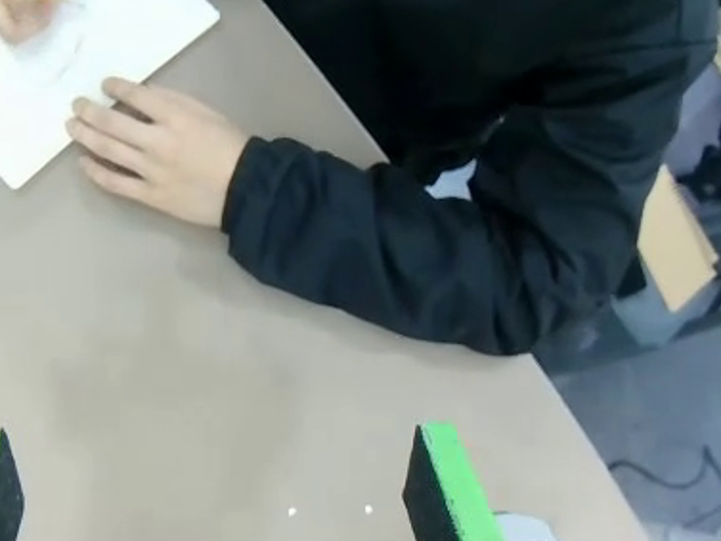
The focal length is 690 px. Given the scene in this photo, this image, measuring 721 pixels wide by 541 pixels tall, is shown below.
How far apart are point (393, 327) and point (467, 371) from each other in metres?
0.081

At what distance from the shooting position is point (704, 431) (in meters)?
1.652

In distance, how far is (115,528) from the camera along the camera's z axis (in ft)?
1.441

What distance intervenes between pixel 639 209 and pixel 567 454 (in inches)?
8.28

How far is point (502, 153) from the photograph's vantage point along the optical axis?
1.598 ft

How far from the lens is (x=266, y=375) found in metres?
0.486

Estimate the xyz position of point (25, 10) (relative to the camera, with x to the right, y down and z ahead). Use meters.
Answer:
(-0.224, -0.181, 0.414)

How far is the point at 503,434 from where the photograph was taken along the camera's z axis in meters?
0.531

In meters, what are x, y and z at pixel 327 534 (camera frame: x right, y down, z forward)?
(-0.020, 0.191, 0.481)

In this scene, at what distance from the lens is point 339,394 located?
0.499m

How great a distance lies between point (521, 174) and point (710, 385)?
1.506 metres

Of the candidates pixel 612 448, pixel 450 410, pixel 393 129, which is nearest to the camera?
pixel 450 410

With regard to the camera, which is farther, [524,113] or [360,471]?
[360,471]

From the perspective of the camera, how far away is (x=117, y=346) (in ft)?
1.505

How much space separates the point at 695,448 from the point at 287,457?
4.973 feet

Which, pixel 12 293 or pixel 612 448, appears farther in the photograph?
pixel 612 448

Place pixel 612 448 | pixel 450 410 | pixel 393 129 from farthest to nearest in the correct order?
pixel 612 448, pixel 393 129, pixel 450 410

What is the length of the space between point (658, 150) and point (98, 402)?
42.0 cm

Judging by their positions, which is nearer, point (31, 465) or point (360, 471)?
point (31, 465)

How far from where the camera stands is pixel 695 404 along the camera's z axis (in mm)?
1653

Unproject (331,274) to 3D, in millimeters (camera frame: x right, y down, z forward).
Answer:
(-19, 3, 464)

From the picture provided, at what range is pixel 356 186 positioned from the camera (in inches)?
18.28

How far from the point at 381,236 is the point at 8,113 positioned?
0.286m
